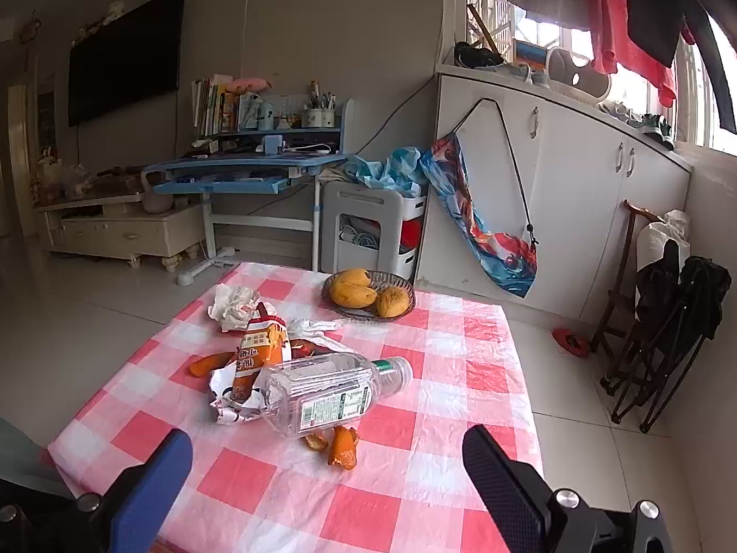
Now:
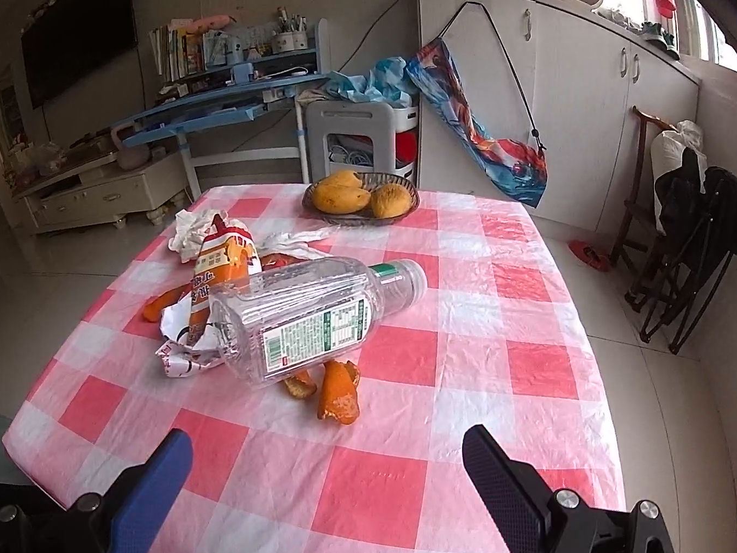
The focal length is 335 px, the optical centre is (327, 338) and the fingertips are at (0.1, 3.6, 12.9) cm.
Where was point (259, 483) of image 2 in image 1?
[284, 504]
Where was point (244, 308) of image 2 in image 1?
[292, 386]
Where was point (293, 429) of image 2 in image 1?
[309, 470]
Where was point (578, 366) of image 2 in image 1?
[521, 442]
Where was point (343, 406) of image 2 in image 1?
[347, 457]
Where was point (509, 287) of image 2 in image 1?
[477, 381]
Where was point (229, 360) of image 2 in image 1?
[268, 418]
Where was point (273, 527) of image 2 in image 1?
[293, 533]
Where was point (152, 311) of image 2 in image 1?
[198, 368]
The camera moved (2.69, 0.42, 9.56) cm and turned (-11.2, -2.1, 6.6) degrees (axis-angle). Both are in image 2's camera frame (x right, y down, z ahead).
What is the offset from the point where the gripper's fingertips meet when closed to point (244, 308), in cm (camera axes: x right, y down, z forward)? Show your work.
In image 1: (292, 386)
Lens distortion: small
Without the rotation = (292, 386) rotated by (11.2, 2.1, -6.6) degrees = (307, 323)
Parallax in x = 307 - 244 = 63 px
Pixels from centre = 307 - 327 = -20 px
Depth = (focal length * move right - pixels from centre * move ahead) / parallax = (335 * 2.69 - (-20) * 9.56) / 63 = (901.15 - (-191.2)) / 63 = 1092.35 / 63 = 17.3 cm
Right of the camera = (x - centre x) * depth / focal length = (244 - 327) * 17.3 / 335 = -4.3 cm
Down from the camera = (y - centre y) * depth / focal length = (308 - 338) * 17.3 / 335 = -1.5 cm
From the fingertips = (right, down, depth) - fingertips = (-4.3, -1.5, 17.3) - (0.1, 3.6, 12.9) = (-4.4, -5.1, 4.4) cm
Between the fingers? no
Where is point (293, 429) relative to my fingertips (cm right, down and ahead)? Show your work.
In image 1: (309, 470)
Lens distortion: small
Without the rotation = (309, 470) rotated by (11.2, 2.1, -6.6) degrees = (333, 399)
Parallax in x = 333 - 293 = 40 px
Pixels from centre = 333 - 327 = 6 px
Depth = (focal length * move right - pixels from centre * move ahead) / parallax = (335 * 2.69 - 6 * 9.56) / 40 = (901.15 - 57.36) / 40 = 843.79 / 40 = 21.1 cm
Right of the camera: about -2.2 cm
Down from the camera: about 5.9 cm
From the fingertips = (right, down, depth) - fingertips = (-2.2, 5.9, 21.1) - (0.1, 3.6, 12.9) = (-2.3, 2.3, 8.2) cm
Between the fingers? no
